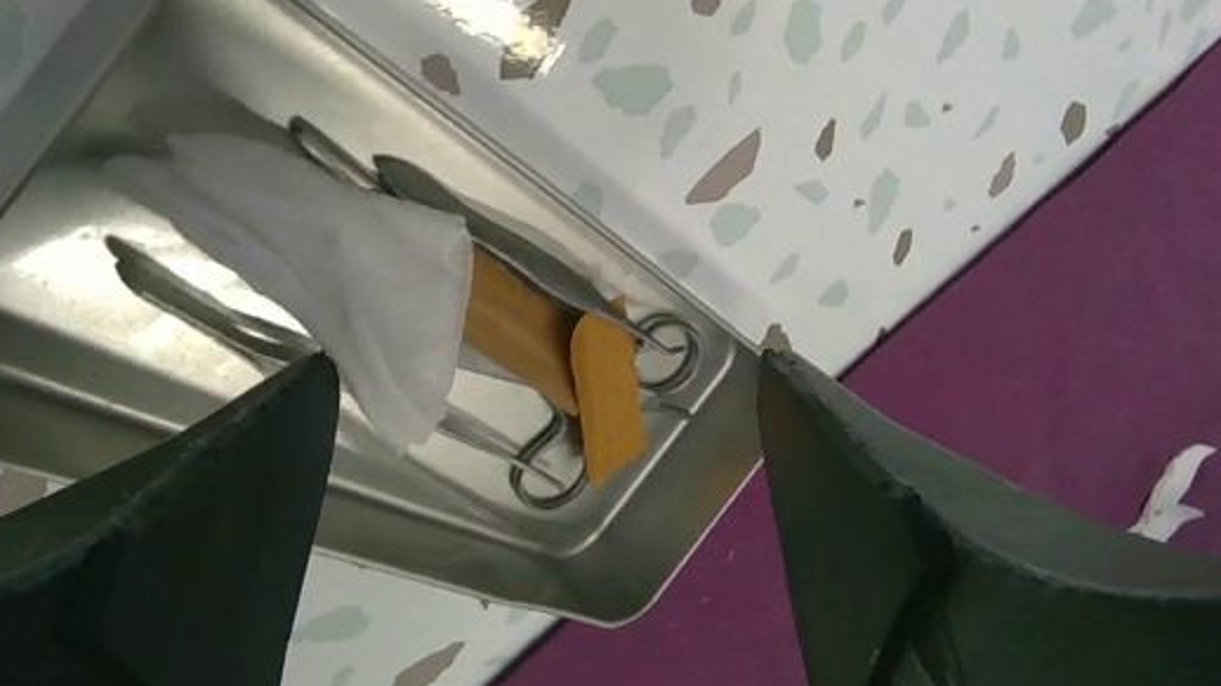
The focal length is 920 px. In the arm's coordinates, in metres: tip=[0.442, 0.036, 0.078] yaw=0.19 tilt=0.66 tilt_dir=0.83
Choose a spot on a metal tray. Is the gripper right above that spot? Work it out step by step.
Metal tray: at (43, 368)
Where the gripper would land: (435, 246)
Gap right in the image: about -0.071 m
Gap up in the image: about -0.014 m
Image right, in the arm's axes = (cos(yaw), sin(yaw)) = (cos(0.19), sin(0.19)) = (0.982, 0.189)
Image up, in the arm's axes = (-sin(yaw), cos(yaw)) = (-0.189, 0.982)
Move = gap right * image right + gap up * image up = -0.071 * (0.982, 0.189) + (-0.014) * (-0.189, 0.982) = (-0.067, -0.027) m
Goal = tip + move = (0.442, 0.036) + (-0.067, -0.027) = (0.375, 0.009) m
Length of the move = sqrt((-0.067)^2 + (-0.027)^2) = 0.072 m
Lined up (within 0.02 m)? 0.072 >= 0.02, so no
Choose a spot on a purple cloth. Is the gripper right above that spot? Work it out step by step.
Purple cloth: at (1153, 317)
Where the gripper would land: (435, 246)
Gap right in the image: about 0.373 m
Gap up in the image: about -0.156 m
Image right, in the arm's axes = (cos(yaw), sin(yaw)) = (cos(0.19), sin(0.19)) = (0.982, 0.189)
Image up, in the arm's axes = (-sin(yaw), cos(yaw)) = (-0.189, 0.982)
Move = gap right * image right + gap up * image up = 0.373 * (0.982, 0.189) + (-0.156) * (-0.189, 0.982) = (0.396, -0.083) m
Goal = tip + move = (0.442, 0.036) + (0.396, -0.083) = (0.838, -0.047) m
Length of the move = sqrt(0.396^2 + (-0.083)^2) = 0.405 m
Lined up (within 0.02 m)? 0.405 >= 0.02, so no
